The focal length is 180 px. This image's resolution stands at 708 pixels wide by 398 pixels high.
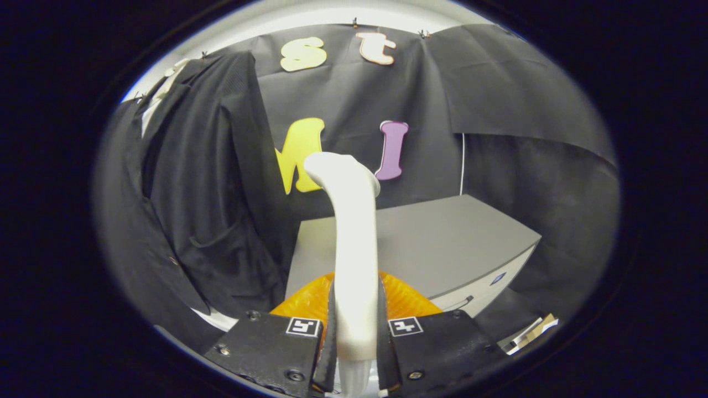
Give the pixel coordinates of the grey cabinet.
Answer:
[431, 243]

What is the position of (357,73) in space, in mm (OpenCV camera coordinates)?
(-7, -645, 581)

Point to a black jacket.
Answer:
[204,182]

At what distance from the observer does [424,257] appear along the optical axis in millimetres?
267

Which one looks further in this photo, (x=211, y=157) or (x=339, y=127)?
(x=339, y=127)

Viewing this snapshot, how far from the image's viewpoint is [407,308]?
8.0 centimetres

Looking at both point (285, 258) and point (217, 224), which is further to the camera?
point (285, 258)

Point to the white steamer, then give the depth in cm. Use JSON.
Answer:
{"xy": [354, 249], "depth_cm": 12.4}

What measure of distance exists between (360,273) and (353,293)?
1.7 cm

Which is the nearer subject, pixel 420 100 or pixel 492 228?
pixel 492 228

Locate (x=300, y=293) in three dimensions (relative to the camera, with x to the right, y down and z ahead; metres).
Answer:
(-0.037, 0.067, 0.095)

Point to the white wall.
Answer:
(310, 14)

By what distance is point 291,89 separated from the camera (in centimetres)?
54.5

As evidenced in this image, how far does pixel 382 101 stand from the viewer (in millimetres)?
671

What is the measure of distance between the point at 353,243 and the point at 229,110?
28.5 centimetres

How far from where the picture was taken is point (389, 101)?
675 mm

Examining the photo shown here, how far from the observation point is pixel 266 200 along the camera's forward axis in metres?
0.286

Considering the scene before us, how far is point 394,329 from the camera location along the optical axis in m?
0.057

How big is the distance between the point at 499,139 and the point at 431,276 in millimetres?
692

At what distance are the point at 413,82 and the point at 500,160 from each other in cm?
58.6

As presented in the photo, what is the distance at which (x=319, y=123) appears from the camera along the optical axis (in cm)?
62.7
